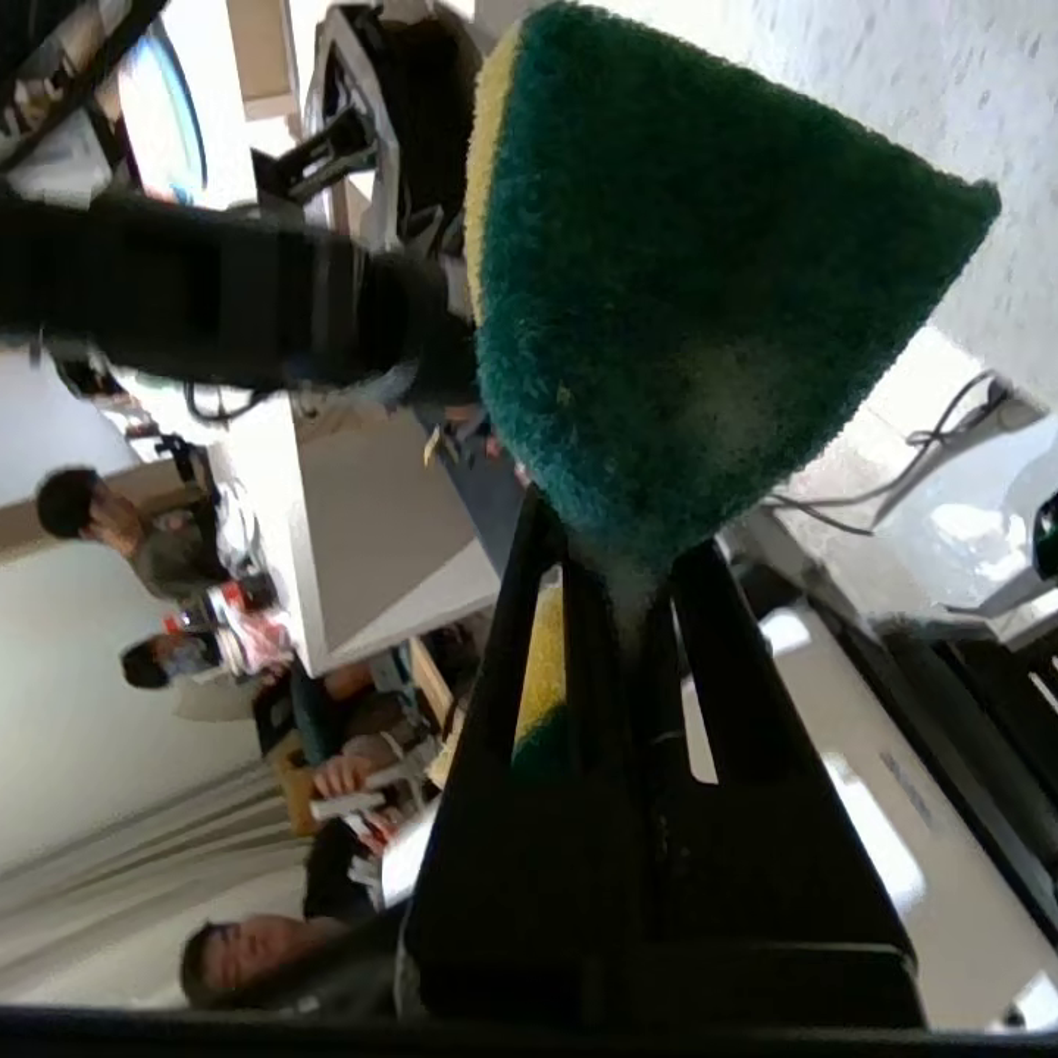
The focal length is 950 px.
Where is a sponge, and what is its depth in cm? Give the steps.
Location: (720, 247)
Opposite edges: (558, 512), (767, 83)
Size in the image = √((767 - 558)² + (512 - 83)²) = 477 px
Real size ≈ 4.6 cm
Depth = focal length · real size / size in the image = 950 · 4.6 / 477 = 9.2 cm
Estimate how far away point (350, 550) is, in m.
1.688
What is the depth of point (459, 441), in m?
0.586
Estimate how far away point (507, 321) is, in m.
0.092
